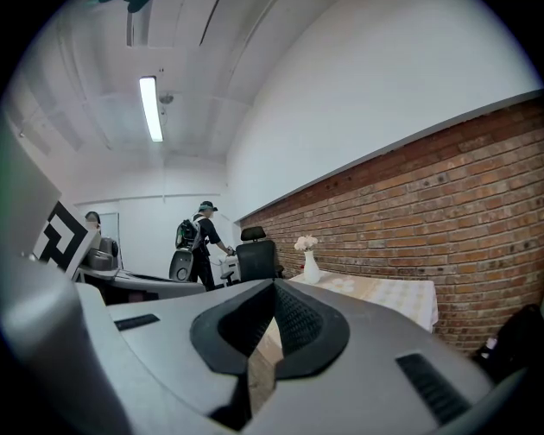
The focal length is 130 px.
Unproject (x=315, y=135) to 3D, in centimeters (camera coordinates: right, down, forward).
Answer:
(32.4, -61.5, 84.7)

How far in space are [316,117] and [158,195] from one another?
3261 mm

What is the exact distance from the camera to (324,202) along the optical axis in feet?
3.374

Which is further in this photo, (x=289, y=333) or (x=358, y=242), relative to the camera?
(x=358, y=242)

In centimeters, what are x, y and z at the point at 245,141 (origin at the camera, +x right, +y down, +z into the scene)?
(-44.5, -128.3, 198.2)

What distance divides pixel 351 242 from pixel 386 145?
0.657 m

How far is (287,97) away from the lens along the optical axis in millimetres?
1015

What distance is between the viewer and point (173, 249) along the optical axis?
7.746 ft

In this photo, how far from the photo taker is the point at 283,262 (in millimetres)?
1618

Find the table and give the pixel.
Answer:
(389,294)

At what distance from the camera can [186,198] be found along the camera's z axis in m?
2.641

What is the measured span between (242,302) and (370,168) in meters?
0.962

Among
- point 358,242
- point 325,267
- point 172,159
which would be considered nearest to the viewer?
point 358,242

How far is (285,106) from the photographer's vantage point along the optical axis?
107.0 cm

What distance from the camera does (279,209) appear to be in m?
1.594

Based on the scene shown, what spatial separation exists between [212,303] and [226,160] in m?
3.629

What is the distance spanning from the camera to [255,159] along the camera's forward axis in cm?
171.4

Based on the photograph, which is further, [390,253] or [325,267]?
[325,267]
